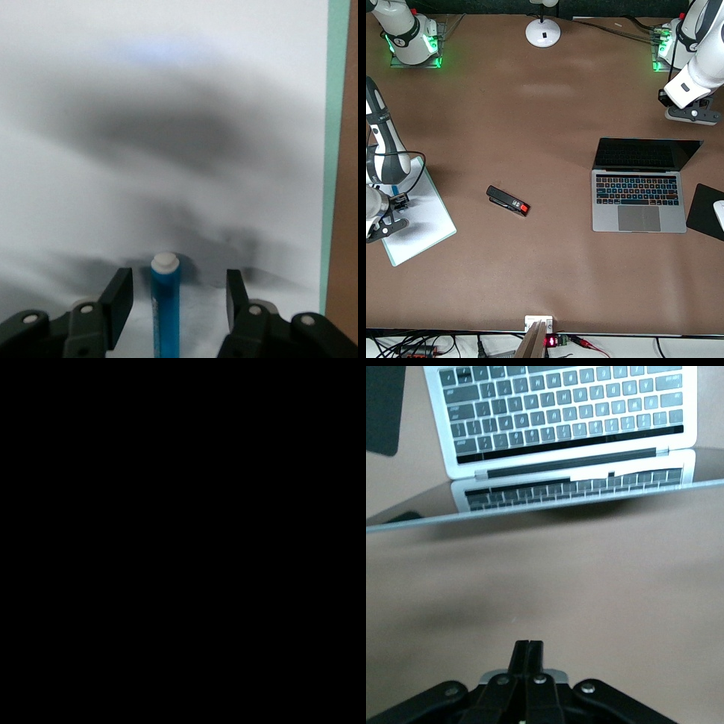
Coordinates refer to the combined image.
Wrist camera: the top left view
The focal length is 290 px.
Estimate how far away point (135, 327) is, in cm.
18.0
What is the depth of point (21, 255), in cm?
16.2
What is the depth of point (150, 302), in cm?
17.4
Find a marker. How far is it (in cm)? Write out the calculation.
Pixel: (165, 306)
Opposite edges: (151, 305), (179, 305)
Size in pixels = 179 − 151 = 28 px
Physical size ≈ 1.6 cm
Distance from the camera = focal length × physical size / size in pixels = 290 × 1.6 / 28 = 16.6 cm
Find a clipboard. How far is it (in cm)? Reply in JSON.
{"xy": [147, 112], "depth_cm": 13.9}
